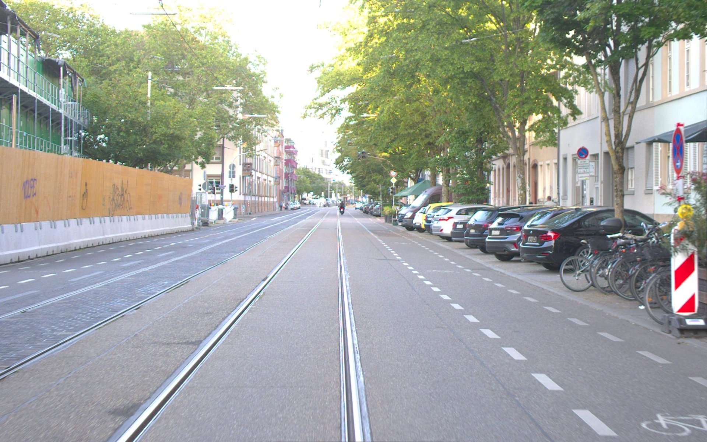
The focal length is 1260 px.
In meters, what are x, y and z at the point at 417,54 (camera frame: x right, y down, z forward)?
(2.19, -5.32, 41.83)

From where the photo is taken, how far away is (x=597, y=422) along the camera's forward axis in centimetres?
891

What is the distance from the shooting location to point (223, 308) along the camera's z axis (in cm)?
1801

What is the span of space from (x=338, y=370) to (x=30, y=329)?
5.07 m

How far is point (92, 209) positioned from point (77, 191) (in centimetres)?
266

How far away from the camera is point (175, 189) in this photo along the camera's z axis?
205 ft

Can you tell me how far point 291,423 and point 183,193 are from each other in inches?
2275

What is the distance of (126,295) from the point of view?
66.5 ft

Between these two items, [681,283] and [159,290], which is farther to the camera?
[159,290]

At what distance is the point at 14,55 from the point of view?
47253 millimetres

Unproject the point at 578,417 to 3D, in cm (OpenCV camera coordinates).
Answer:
(163, 143, 905)

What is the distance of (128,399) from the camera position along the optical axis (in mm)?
9675

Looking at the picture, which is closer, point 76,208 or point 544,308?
point 544,308

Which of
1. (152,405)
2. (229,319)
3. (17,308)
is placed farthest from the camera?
(17,308)

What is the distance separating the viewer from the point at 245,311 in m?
17.6

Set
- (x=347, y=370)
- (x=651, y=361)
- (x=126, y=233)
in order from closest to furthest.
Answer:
(x=347, y=370) < (x=651, y=361) < (x=126, y=233)

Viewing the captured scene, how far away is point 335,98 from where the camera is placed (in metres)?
64.0

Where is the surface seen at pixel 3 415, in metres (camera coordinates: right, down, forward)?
(-2.48, 1.41, 8.98)

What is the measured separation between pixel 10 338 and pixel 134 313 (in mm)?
3309

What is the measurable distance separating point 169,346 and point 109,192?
32841 millimetres

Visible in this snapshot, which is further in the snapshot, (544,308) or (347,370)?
(544,308)

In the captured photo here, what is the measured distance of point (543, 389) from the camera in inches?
413

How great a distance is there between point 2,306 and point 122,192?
30.1 meters
